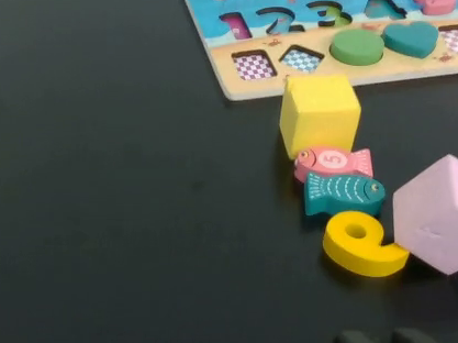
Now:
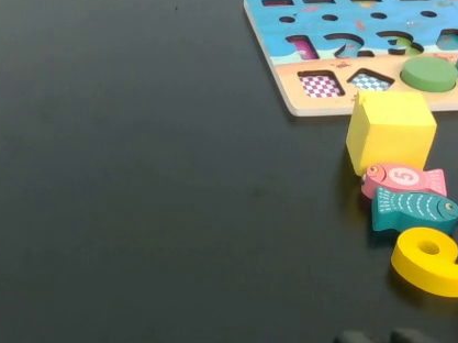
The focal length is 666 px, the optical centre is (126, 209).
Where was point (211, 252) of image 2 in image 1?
[156, 250]
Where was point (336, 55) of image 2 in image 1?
[268, 32]
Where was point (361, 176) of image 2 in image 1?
[294, 160]
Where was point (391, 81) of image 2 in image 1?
[321, 57]
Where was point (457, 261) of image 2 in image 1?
[382, 243]
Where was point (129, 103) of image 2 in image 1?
[69, 99]
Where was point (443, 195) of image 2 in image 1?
[369, 175]
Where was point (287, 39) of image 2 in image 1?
[220, 17]
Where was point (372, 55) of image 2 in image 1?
[303, 29]
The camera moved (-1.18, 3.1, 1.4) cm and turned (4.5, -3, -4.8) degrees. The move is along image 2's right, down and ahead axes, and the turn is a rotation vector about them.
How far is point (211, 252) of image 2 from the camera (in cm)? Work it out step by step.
Match in image 1: (156, 250)
Lens distortion: small
Without the rotation = (156, 250) rotated by (-4.5, 3, 4.8) degrees = (186, 307)
Shift in y = 307 − 252 = 55 px
Pixels from centre = 307 − 209 = 98 px
Depth = (focal length × move down − pixels from centre × move ahead) ÷ shift = (666 × 3.1 − 98 × 1.4) ÷ 55 = (2064.6 − 137.2) ÷ 55 = 1927.4 ÷ 55 = 35.0 cm
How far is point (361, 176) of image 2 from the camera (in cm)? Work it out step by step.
Match in image 1: (294, 160)
Lens distortion: small
Without the rotation = (294, 160) rotated by (-4.5, 3, 4.8) degrees = (333, 228)
Shift in y = 228 − 176 = 52 px
Pixels from centre = 228 − 209 = 19 px
Depth = (focal length × move down − pixels from centre × move ahead) ÷ shift = (666 × 3.1 − 19 × 1.4) ÷ 52 = (2064.6 − 26.6) ÷ 52 = 2038 ÷ 52 = 39.2 cm
